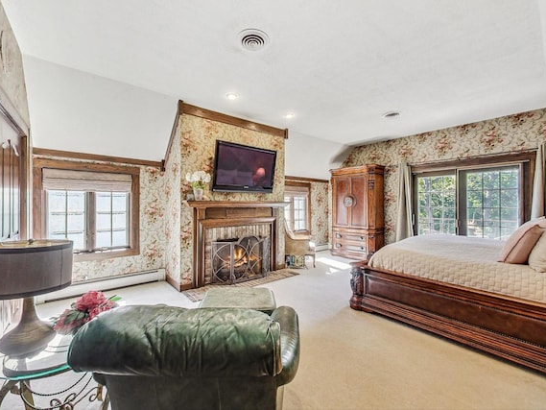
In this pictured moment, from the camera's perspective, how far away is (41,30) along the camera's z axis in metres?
2.04

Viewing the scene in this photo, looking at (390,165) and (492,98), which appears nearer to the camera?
(492,98)

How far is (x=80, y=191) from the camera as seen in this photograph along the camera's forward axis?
363 centimetres

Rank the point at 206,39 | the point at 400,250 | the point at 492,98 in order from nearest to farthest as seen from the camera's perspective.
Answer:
the point at 206,39 < the point at 400,250 < the point at 492,98

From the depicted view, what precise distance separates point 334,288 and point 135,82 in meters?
3.73

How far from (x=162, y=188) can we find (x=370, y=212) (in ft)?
13.7

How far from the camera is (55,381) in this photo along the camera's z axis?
71.4 inches

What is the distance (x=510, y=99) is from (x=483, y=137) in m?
1.10

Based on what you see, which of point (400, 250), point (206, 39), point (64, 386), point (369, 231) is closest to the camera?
point (64, 386)

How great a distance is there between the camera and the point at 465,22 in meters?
2.06

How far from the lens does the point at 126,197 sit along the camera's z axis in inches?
158

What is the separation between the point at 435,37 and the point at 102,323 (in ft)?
9.78

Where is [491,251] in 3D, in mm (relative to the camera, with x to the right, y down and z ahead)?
(2273, 480, 2823)

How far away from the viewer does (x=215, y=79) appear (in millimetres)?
2894

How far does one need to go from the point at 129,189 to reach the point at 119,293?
150 cm

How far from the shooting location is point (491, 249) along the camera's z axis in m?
2.91

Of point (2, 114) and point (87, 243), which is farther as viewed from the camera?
point (87, 243)

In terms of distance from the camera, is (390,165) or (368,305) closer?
(368,305)

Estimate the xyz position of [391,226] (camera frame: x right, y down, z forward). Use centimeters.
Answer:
(257, 46, 585)

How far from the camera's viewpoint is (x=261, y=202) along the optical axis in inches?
177

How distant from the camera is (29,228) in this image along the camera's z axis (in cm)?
285

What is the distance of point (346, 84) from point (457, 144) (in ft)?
10.0

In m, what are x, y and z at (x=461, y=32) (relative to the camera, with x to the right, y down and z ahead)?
(1.51, -1.39, 2.17)
